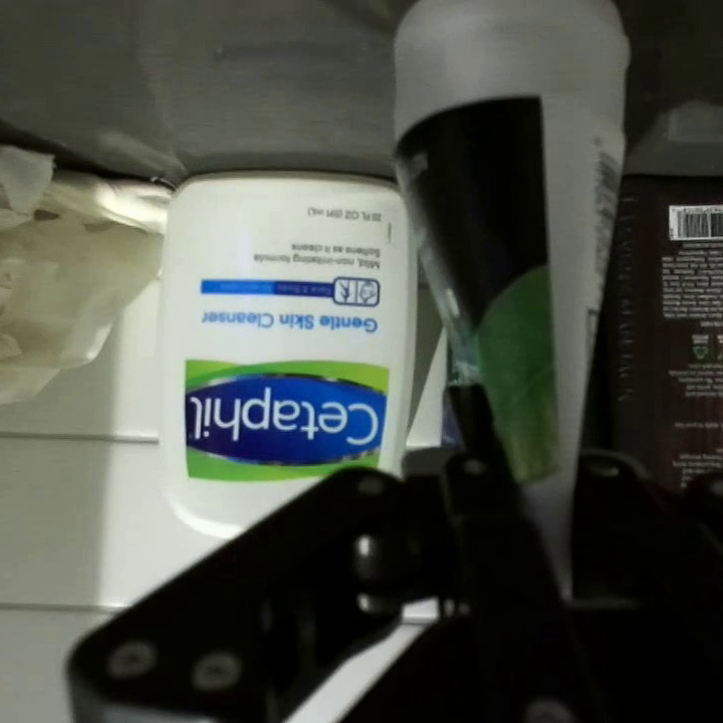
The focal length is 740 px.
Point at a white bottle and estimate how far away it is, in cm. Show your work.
Position in the image: (287, 287)
Opposite edges: (164, 354), (413, 354)
Apparent size = 413 − 164 = 249 px
True size ≈ 9.8 cm
Depth = focal length × true size ÷ apparent size = 740 × 9.8 ÷ 249 = 29.1 cm
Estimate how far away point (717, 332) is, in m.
0.27
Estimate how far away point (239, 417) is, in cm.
28.0
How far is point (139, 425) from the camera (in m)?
0.34
